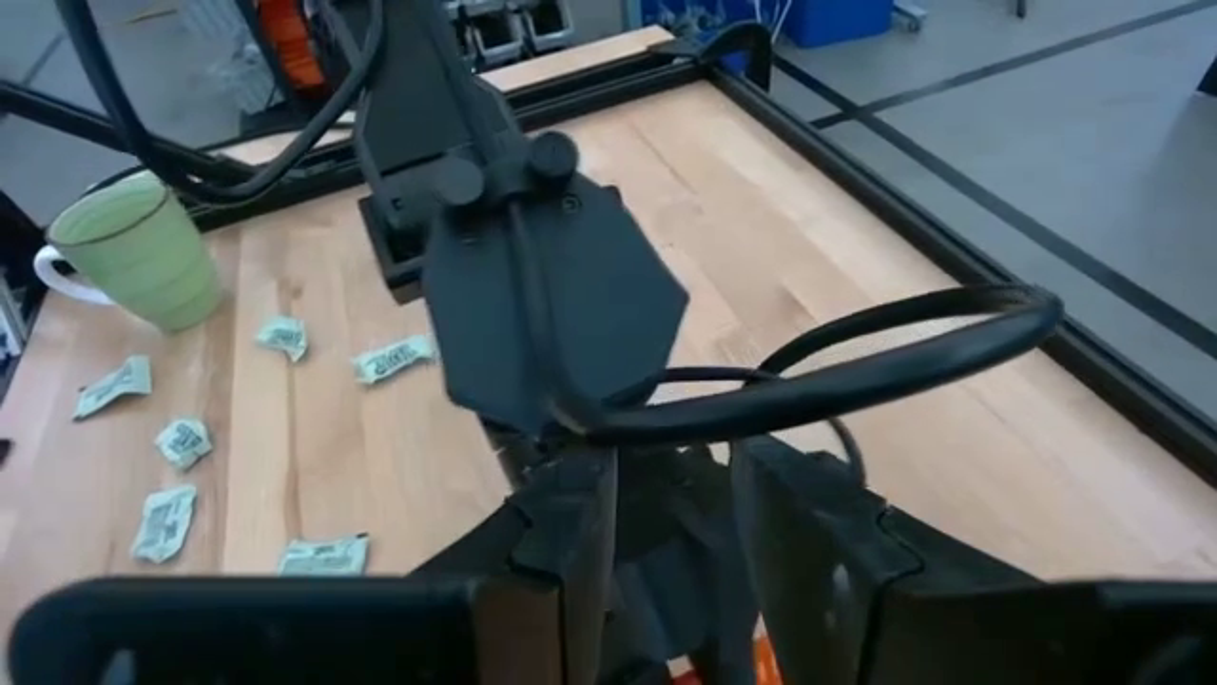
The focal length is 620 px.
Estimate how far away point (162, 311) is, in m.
0.500
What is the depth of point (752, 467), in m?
0.092
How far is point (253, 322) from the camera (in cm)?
51.8
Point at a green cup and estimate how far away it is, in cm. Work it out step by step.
Position in the image: (124, 236)
Edges: (88, 194), (152, 322)
Size in the image = √((152 − 88)² + (322 − 194)²) = 143 px
Real size ≈ 10.7 cm
Distance from the camera = focal length × real size / size in the image = 620 × 10.7 / 143 = 46.4 cm
